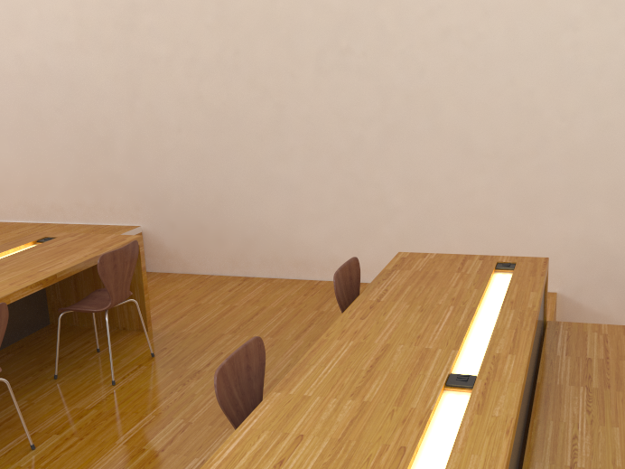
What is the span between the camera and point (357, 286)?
3771 mm

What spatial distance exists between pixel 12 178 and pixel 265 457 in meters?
5.20

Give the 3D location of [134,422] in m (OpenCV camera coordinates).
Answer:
(-0.84, 0.88, 3.72)

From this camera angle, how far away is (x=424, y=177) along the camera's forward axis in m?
5.52

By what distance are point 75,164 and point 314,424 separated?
466 cm

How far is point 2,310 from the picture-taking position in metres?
3.30

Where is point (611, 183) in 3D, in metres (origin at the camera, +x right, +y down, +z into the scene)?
(1.91, -0.32, 5.13)

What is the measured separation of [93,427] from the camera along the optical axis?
368 centimetres

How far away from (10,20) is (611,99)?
4.46 m

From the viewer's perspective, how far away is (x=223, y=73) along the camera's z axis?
5.82m

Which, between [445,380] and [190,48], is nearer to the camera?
[445,380]

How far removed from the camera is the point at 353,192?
5.70 meters

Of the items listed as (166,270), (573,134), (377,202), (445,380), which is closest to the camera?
(445,380)

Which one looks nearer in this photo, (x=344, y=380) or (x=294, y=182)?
(x=344, y=380)

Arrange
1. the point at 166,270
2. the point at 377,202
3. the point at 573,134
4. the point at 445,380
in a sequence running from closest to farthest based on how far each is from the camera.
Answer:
the point at 445,380 < the point at 573,134 < the point at 377,202 < the point at 166,270

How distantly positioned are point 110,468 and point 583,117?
11.7 ft

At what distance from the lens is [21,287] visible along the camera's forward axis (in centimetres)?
385

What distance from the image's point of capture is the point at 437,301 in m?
3.35

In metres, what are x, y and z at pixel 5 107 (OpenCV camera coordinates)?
(-2.46, -1.01, 6.49)

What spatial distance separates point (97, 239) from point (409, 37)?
2.40 m

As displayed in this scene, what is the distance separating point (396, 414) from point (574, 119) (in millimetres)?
3379

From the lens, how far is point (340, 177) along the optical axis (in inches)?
225
